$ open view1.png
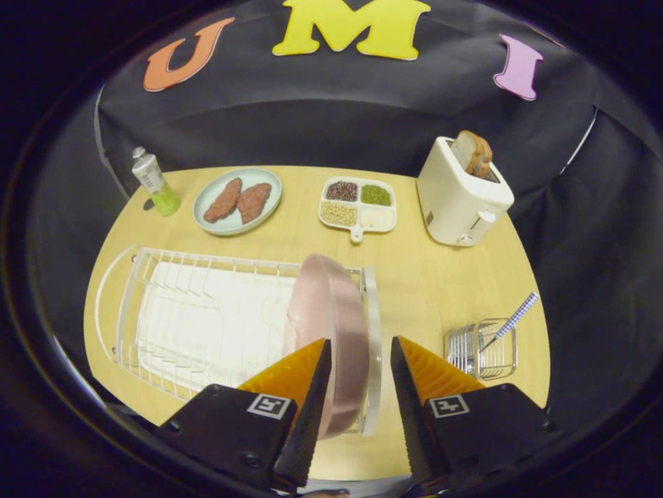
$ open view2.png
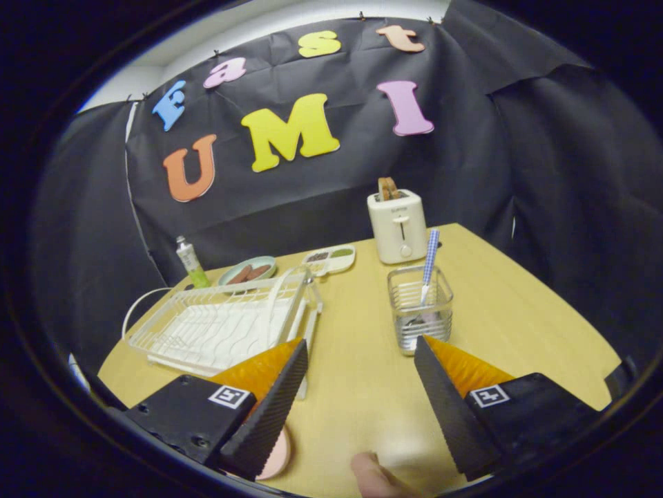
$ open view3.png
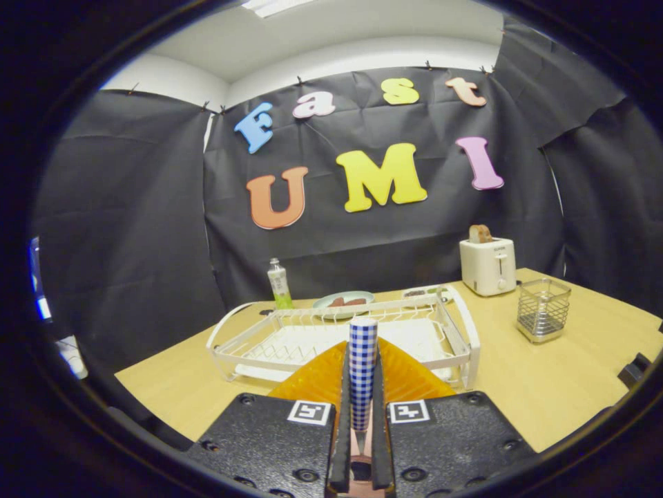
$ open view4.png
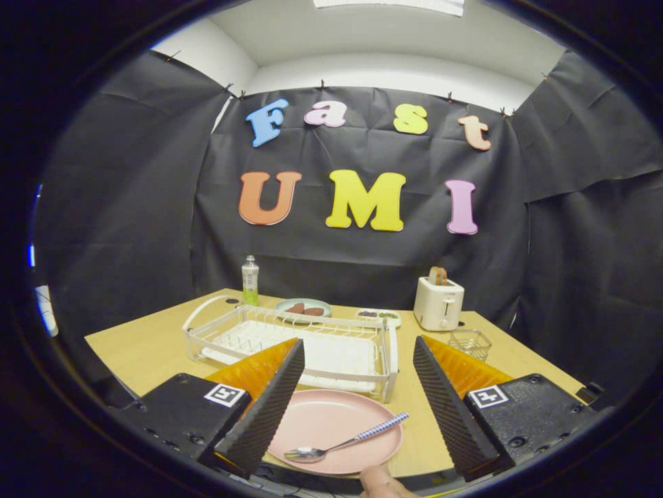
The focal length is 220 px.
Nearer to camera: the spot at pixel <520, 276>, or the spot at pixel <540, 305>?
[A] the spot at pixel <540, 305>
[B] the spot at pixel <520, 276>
[A] the spot at pixel <540, 305>
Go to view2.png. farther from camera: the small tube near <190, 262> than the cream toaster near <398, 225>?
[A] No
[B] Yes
[B] Yes
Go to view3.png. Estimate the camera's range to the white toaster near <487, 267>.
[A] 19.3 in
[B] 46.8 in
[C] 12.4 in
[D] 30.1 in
[A] 19.3 in
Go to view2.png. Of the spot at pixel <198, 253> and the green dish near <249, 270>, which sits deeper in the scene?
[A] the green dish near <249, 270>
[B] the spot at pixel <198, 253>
[B] the spot at pixel <198, 253>
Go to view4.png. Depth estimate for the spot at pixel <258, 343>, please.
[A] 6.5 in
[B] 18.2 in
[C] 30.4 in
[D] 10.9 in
[B] 18.2 in
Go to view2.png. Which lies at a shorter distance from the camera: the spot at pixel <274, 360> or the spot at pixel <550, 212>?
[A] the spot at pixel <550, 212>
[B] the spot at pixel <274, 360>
[B] the spot at pixel <274, 360>
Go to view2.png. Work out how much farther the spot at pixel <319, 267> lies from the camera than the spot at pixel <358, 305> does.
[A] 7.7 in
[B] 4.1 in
[A] 7.7 in
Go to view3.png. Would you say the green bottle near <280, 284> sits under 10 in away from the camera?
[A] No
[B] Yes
[A] No
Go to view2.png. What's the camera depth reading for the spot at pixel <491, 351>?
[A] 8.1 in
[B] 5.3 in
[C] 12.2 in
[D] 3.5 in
[A] 8.1 in
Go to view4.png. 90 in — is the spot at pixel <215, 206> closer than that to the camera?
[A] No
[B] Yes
[B] Yes
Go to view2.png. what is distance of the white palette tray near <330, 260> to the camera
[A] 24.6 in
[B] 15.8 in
[A] 24.6 in
